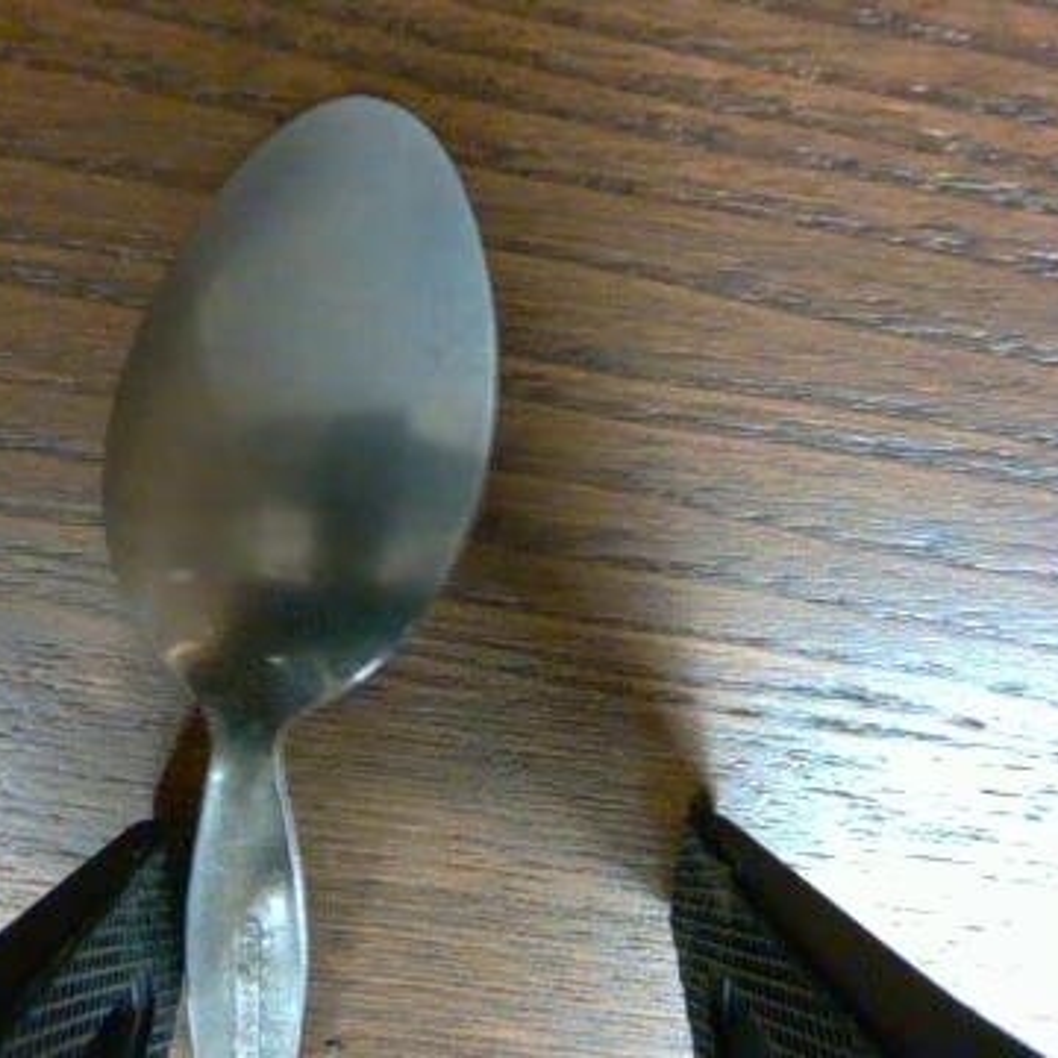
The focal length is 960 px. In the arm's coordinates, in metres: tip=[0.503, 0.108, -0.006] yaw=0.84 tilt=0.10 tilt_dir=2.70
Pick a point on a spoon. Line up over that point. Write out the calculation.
Spoon: at (301, 421)
Where the gripper would land: (429, 852)
Offset right in the image ≈ -0.010 m
Offset up in the image ≈ 0.046 m
Image right, in the arm's axes = (cos(yaw), sin(yaw)) = (cos(0.84), sin(0.84)) = (0.667, 0.745)
Image up, in the arm's axes = (-sin(yaw), cos(yaw)) = (-0.745, 0.667)
Move = offset right · image right + offset up · image up = -0.010 · (0.667, 0.745) + 0.046 · (-0.745, 0.667) = (-0.041, 0.023) m
Goal = tip + move = (0.503, 0.108) + (-0.041, 0.023) = (0.462, 0.131) m
Length of the move = √((-0.041)² + 0.023²) = 0.047 m
Lined up before the move (within 0.02 m)? 0.047 ≥ 0.02, so no
